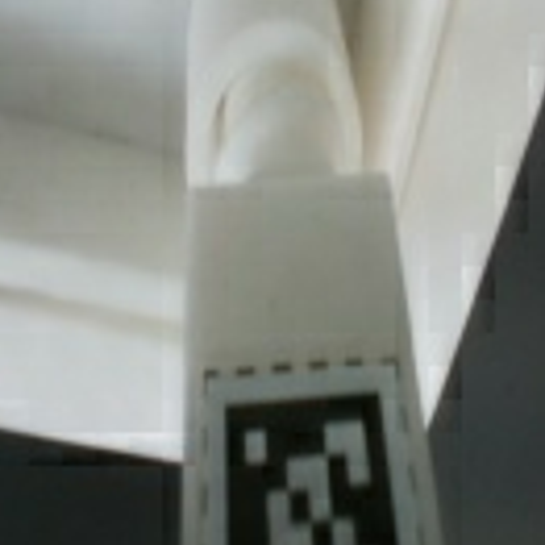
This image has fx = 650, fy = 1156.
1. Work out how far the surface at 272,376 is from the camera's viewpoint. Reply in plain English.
Its depth is about 8.0 centimetres.
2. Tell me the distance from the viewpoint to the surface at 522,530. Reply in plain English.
21.9 centimetres or so.
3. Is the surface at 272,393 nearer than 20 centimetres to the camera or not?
Yes
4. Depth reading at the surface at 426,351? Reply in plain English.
Roughly 14.6 centimetres.
